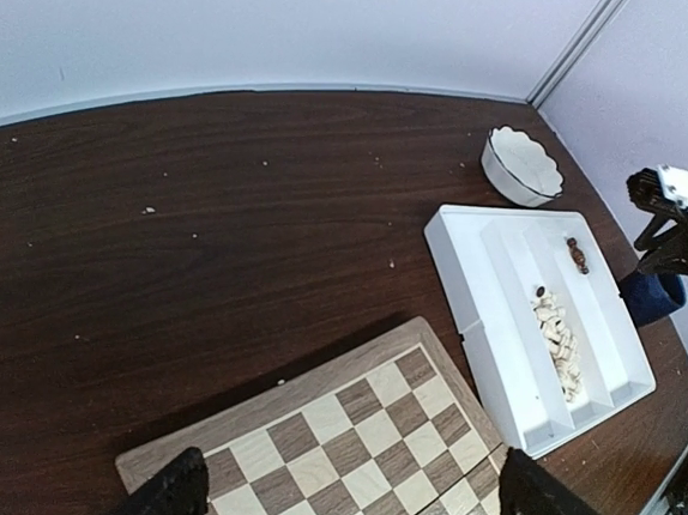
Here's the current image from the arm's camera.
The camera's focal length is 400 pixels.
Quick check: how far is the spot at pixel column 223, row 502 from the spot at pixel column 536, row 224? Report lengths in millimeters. 474 mm
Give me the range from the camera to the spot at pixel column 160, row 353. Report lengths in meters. 0.30 m
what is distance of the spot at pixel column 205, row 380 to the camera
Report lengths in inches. 12 in
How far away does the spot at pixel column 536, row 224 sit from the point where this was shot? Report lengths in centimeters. 49 cm
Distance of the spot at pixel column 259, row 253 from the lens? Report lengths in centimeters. 38 cm
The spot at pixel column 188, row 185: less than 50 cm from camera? yes
